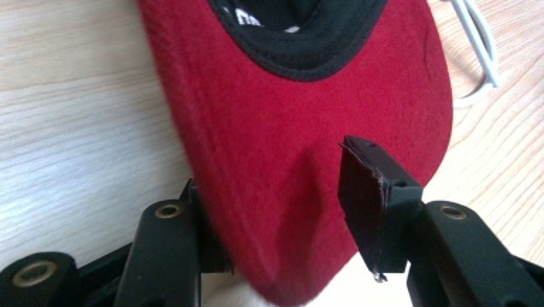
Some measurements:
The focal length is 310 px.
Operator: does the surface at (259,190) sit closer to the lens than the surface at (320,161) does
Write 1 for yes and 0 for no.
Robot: 1
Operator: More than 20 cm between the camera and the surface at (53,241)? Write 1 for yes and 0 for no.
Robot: 0
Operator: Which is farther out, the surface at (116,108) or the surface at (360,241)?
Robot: surface at (116,108)
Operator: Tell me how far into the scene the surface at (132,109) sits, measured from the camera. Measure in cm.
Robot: 13
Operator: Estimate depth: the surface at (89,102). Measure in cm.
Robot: 12
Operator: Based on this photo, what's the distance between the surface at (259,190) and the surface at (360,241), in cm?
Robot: 4
